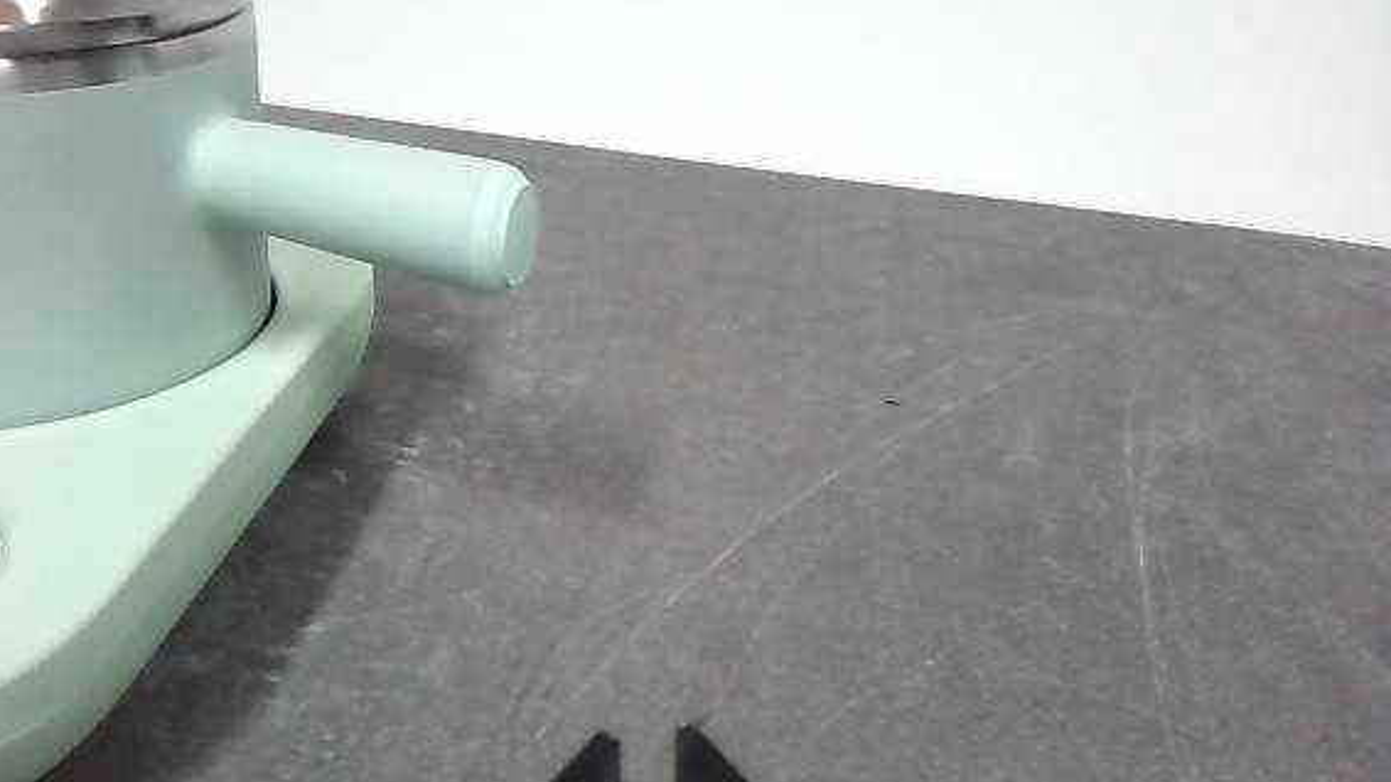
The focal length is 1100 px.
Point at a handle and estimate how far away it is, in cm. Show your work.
Position in the image: (367, 197)
Edge pixels: (185, 158), (535, 235)
Apparent size = √((535 − 185)² + (235 − 158)²) = 358 px
Physical size ≈ 8.8 cm
Distance from the camera = focal length × physical size / apparent size = 1100 × 8.8 / 358 = 27.0 cm
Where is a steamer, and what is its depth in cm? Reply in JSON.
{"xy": [38, 239], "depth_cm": 25.4}
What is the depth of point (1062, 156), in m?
0.68
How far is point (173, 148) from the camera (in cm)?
26.8
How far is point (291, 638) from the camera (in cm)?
30.3
